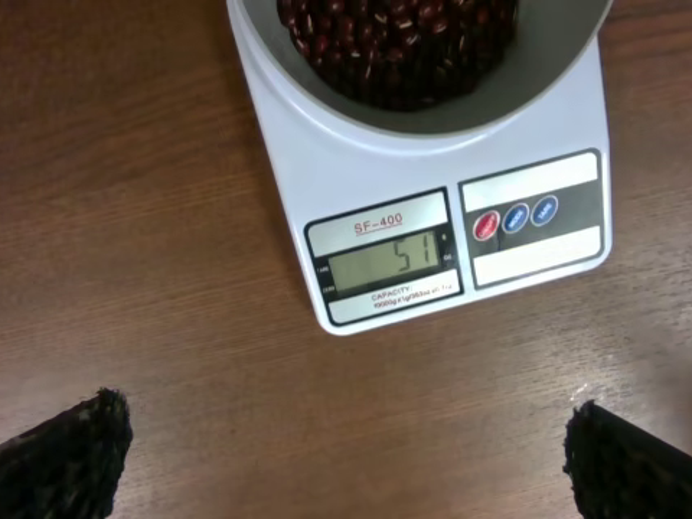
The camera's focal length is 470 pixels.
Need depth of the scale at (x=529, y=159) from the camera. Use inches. about 8.4 inches
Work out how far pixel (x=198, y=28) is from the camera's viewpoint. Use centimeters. about 21.4 centimeters
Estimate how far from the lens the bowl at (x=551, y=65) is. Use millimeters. about 150 millimeters
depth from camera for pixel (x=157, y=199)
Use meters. about 0.231 meters
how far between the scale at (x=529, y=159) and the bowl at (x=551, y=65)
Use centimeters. about 6.7 centimeters
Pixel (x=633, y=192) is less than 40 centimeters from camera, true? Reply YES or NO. YES
